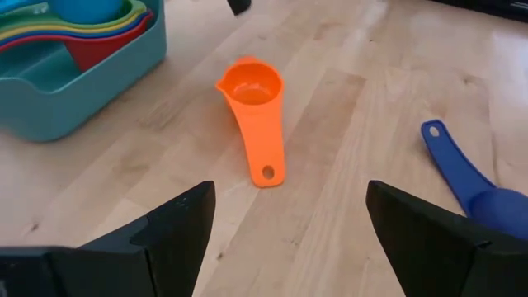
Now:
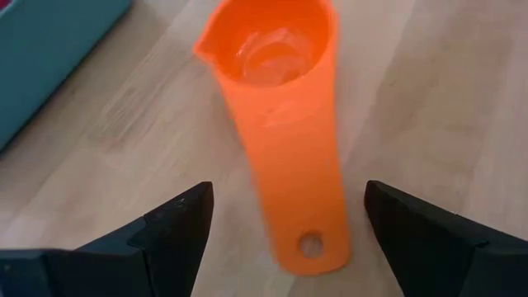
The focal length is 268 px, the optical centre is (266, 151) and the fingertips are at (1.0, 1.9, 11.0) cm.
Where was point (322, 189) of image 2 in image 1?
[275, 148]
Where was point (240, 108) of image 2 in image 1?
[237, 113]
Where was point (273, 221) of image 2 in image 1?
[251, 161]
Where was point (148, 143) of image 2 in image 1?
[178, 131]
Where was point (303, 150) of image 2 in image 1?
[266, 132]
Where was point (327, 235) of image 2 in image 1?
[275, 168]
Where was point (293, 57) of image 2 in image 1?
[262, 95]
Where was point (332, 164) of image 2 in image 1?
[279, 140]
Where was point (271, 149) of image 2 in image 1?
[251, 131]
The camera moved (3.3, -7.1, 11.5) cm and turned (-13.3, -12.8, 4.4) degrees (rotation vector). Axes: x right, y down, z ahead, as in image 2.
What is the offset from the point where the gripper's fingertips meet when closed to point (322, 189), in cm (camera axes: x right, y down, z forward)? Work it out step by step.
Match in image 1: (275, 148)
Lens distortion: small
Corrected for the turn = (275, 148) rotated by (13.3, 12.8, -4.4) degrees = (335, 80)
Shift in y = 80 - 189 = -109 px
Pixels from centre = 80 - 151 = -71 px
Depth = (focal length * move down - pixels from centre * move ahead) / shift = (268 * (-7.1) - (-71) * 11.5) / (-109) = (-1902.8 - (-816.5)) / (-109) = -1086.3 / (-109) = 10.0 cm
Right of the camera = (x - centre x) * depth / focal length = (322 - 266) * 10.0 / 268 = 2.1 cm
Down from the camera = (y - centre y) * depth / focal length = (189 - 151) * 10.0 / 268 = 1.4 cm
Offset = (right, down, depth) - fingertips = (2.1, 1.4, 10.0) - (1.0, 1.9, 11.0) = (1.1, -0.5, -1.0) cm
Is that point where the fingertips would close? yes
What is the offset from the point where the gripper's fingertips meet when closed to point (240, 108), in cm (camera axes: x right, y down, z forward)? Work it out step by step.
Match in image 1: (237, 113)
Lens distortion: small
Corrected for the turn = (237, 113) rotated by (13.3, 12.8, -4.4) degrees = (292, 46)
Shift in y = 46 - 108 = -62 px
Pixels from centre = 46 - 151 = -105 px
Depth = (focal length * move down - pixels from centre * move ahead) / shift = (268 * (-7.1) - (-105) * 11.5) / (-62) = (-1902.8 - (-1207.5)) / (-62) = -695.3 / (-62) = 11.2 cm
Right of the camera = (x - centre x) * depth / focal length = (240 - 266) * 11.2 / 268 = -1.1 cm
Down from the camera = (y - centre y) * depth / focal length = (108 - 151) * 11.2 / 268 = -1.8 cm
Offset = (right, down, depth) - fingertips = (-1.1, -1.8, 11.2) - (1.0, 1.9, 11.0) = (-2.1, -3.7, 0.2) cm
Is that point where the fingertips would close? no
